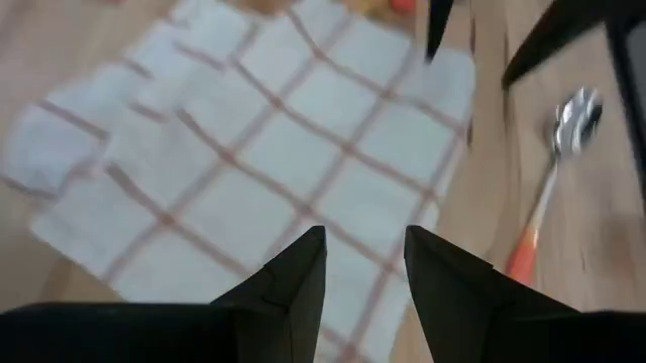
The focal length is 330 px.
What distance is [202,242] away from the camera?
8.74 inches

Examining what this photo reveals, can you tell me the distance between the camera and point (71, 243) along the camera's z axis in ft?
0.71

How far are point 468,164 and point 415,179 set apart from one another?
4.7 centimetres

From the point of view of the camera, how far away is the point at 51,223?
0.717ft

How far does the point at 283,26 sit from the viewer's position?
0.29m

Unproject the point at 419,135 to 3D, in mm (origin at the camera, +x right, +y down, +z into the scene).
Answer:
(75, -39, 262)

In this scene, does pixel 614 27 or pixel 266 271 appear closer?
pixel 266 271

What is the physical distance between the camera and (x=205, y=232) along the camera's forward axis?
0.22 meters

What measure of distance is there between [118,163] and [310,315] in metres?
0.22

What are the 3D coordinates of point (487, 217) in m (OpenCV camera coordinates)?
(0.120, 0.024, 0.243)

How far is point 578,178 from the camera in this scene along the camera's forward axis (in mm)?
259

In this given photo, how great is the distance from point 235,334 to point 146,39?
1.018 ft

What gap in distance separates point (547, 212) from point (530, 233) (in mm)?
24

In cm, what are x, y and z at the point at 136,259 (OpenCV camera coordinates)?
(-12.5, 5.0, 21.5)

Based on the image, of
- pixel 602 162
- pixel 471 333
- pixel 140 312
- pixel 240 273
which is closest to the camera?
pixel 140 312

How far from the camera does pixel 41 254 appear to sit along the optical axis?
0.693 ft

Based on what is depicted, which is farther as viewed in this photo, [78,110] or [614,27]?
[614,27]

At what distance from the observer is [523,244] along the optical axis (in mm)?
237

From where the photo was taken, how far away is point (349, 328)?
21.0 centimetres

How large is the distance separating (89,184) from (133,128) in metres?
0.05

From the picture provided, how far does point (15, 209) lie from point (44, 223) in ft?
0.08

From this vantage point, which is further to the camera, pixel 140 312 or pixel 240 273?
pixel 240 273

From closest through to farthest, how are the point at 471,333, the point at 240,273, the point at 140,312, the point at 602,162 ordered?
the point at 140,312 < the point at 471,333 < the point at 240,273 < the point at 602,162
